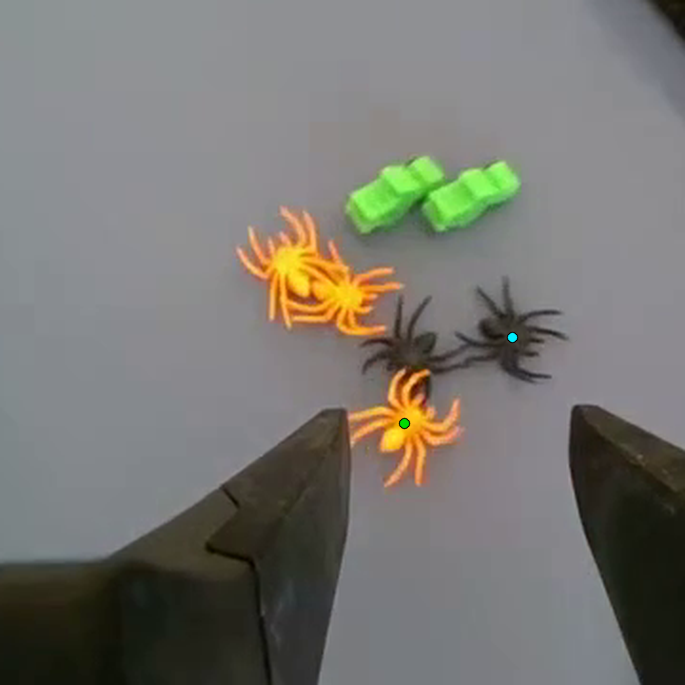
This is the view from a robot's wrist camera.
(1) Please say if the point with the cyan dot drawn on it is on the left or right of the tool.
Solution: Right
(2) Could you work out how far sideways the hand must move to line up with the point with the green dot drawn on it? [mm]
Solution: Left by 9 mm
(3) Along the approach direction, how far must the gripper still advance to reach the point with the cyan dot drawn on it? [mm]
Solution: Around 95 mm
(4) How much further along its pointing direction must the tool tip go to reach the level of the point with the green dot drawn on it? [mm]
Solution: Around 73 mm
